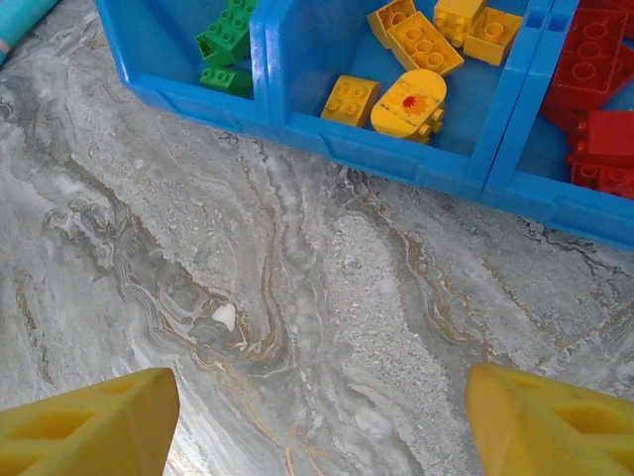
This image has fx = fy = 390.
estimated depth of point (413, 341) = 27 centimeters
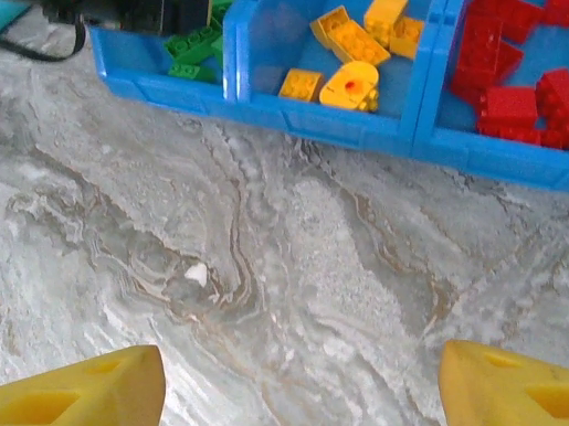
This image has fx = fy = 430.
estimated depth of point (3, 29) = 57 centimeters
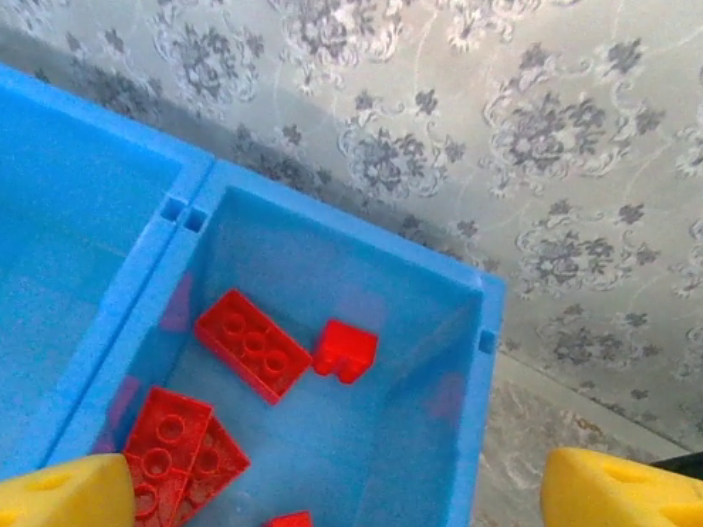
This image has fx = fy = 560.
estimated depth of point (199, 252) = 25 centimeters
